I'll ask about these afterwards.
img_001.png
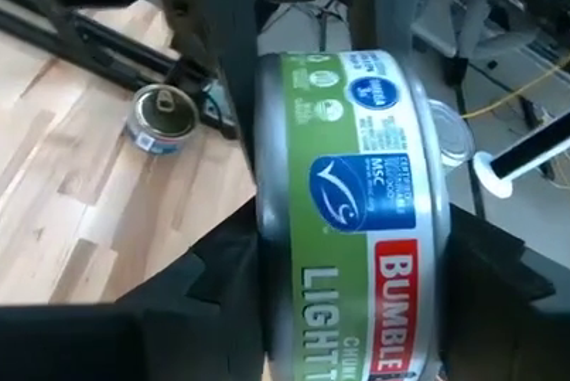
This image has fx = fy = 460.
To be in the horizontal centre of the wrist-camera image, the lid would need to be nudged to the right.
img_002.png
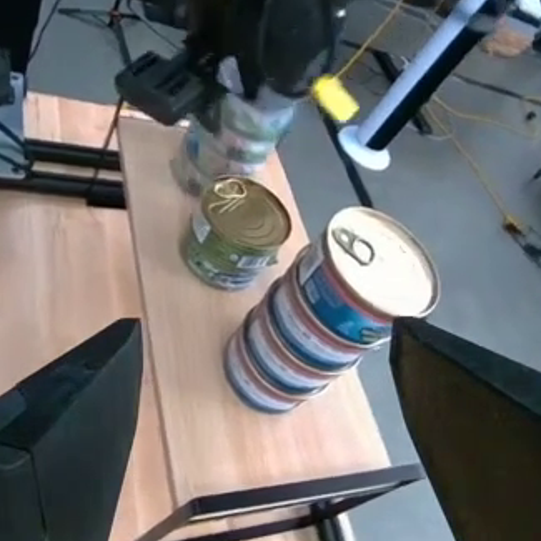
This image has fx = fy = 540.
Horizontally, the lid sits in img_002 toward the right.
